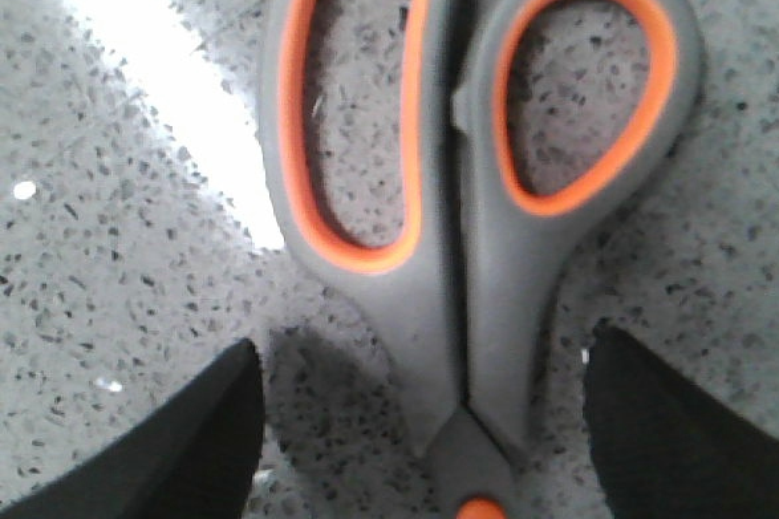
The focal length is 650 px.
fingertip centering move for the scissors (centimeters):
right 0.4 / up 1.2
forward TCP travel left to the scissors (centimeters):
1.0
